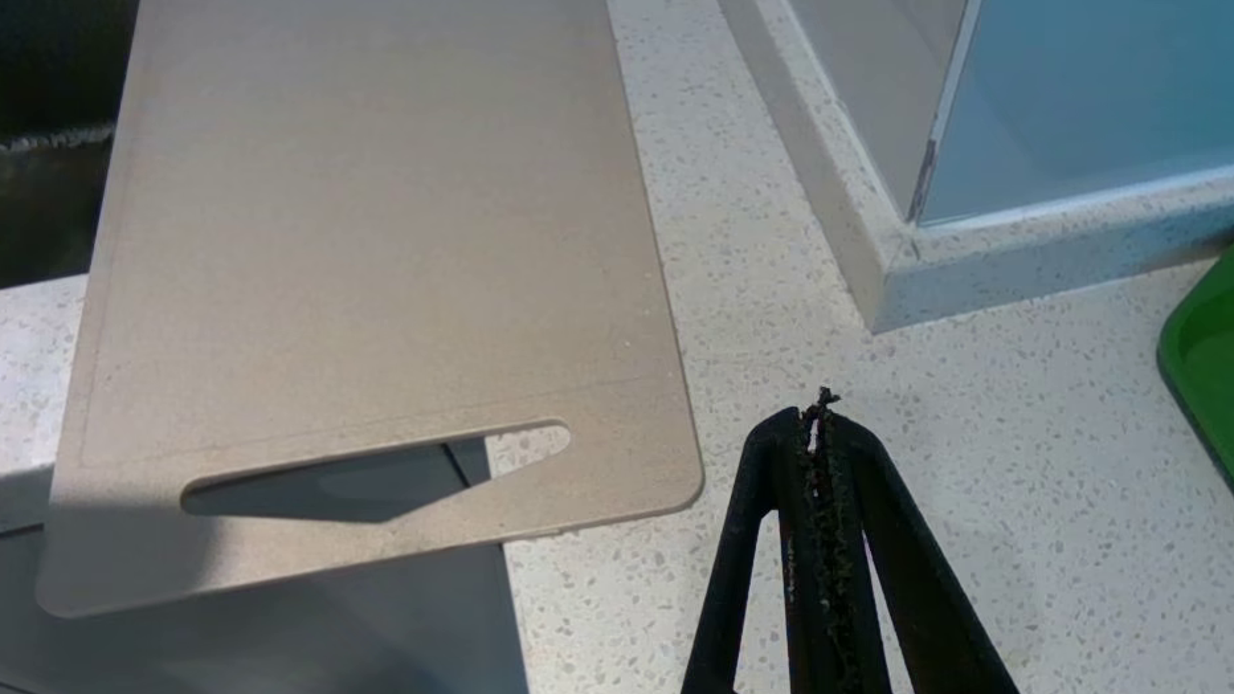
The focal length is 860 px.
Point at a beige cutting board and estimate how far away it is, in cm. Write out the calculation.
Pixel: (376, 289)
Edges: (85, 307), (647, 209)
Apparent size = sqrt((647 - 85)^2 + (307 - 209)^2) = 570 px
True size ≈ 24.8 cm
Distance from the camera = focal length * true size / apparent size = 860 * 24.8 / 570 = 37.4 cm
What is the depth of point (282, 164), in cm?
40.6
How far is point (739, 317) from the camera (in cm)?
36.8
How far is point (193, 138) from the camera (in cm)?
41.4
